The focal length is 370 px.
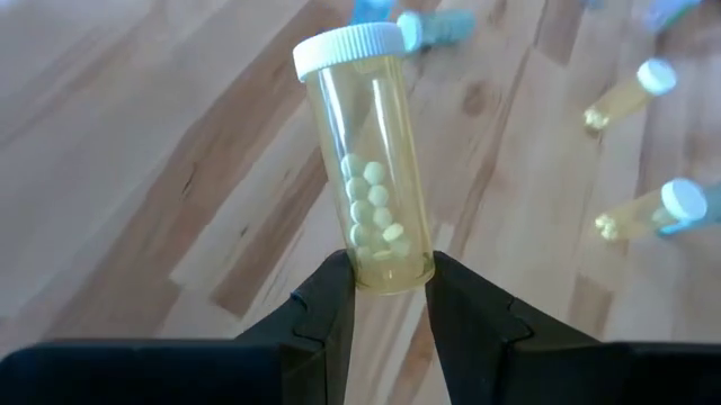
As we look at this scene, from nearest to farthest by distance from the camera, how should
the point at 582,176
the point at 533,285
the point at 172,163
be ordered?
the point at 172,163 < the point at 533,285 < the point at 582,176

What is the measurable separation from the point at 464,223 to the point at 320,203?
0.101 m

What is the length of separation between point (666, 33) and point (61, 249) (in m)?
0.585

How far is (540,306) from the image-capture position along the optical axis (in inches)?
9.73

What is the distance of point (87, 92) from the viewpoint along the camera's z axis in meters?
0.220

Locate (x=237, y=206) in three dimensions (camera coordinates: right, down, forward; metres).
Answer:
(-0.075, 0.001, 0.219)

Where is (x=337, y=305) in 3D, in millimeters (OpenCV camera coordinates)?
(-5, 19, 70)

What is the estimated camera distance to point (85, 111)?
21.5 centimetres

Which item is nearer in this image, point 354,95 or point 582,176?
point 354,95

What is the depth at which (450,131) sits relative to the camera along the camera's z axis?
0.278 meters

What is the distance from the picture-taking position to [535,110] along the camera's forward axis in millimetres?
308

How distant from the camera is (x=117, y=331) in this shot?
7.18 inches

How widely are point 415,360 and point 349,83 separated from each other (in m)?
0.179

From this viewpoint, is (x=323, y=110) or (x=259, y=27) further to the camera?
(x=259, y=27)

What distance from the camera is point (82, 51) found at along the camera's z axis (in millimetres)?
227

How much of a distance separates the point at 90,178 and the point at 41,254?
4.6cm

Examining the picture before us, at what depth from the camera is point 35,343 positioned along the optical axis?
0.179 metres
